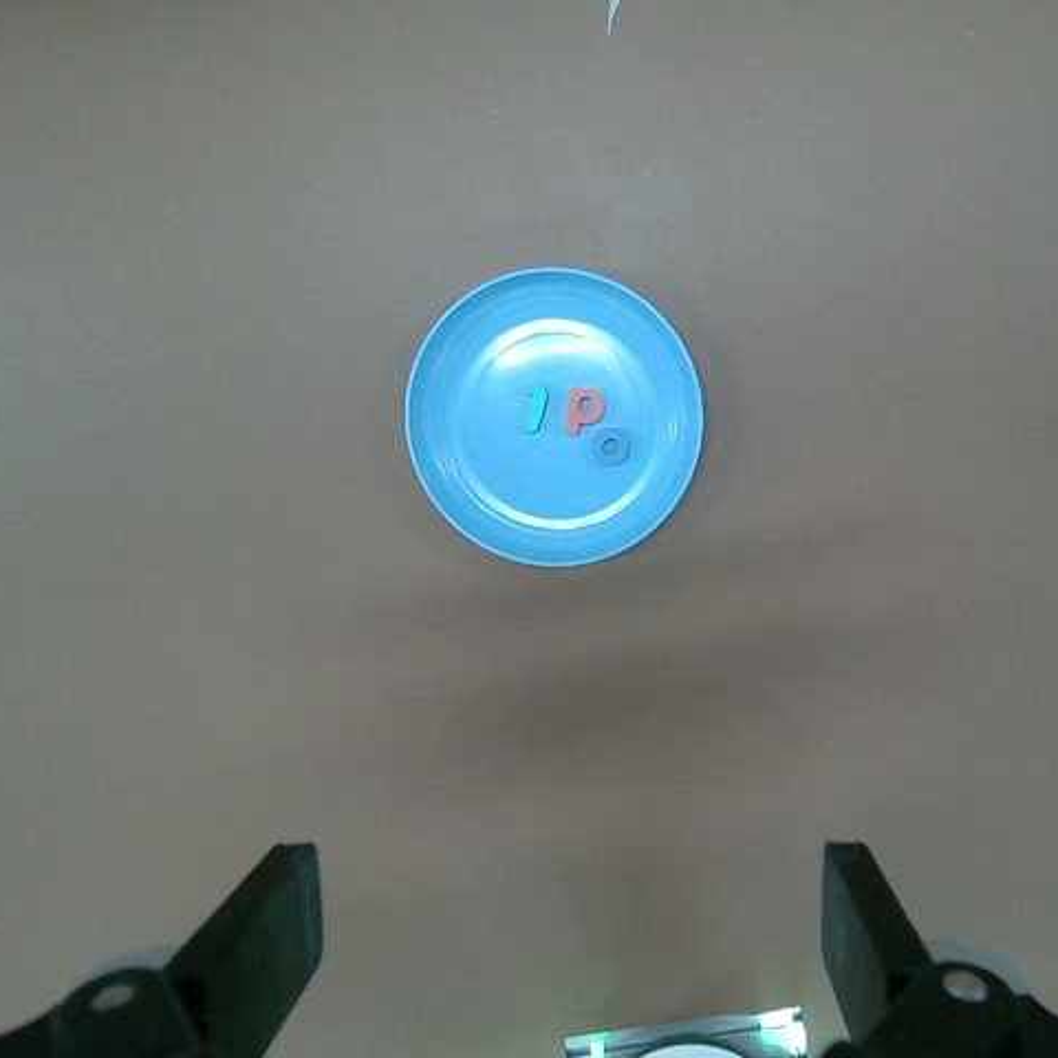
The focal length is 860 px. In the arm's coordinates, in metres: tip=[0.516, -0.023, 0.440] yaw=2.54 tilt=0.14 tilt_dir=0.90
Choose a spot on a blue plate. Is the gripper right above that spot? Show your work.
Blue plate: at (556, 413)
Where the gripper would land: (618, 482)
Error right in the picture ~ -0.041 m
Error up in the picture ~ 0.048 m
Picture right, in the arm's axes = (cos(yaw), sin(yaw)) = (cos(2.54), sin(2.54)) = (-0.824, 0.566)
Picture up, in the arm's axes = (-sin(yaw), cos(yaw)) = (-0.566, -0.824)
Move = error right * picture right + error up * picture up = -0.041 * (-0.824, 0.566) + 0.048 * (-0.566, -0.824) = (0.007, -0.063) m
Target = tip + move = (0.516, -0.023) + (0.007, -0.063) = (0.523, -0.086) m
Length of the move = sqrt(0.007**2 + (-0.063)**2) = 0.063 m
Lined up (within 0.02 m)? 0.063 >= 0.02, so no
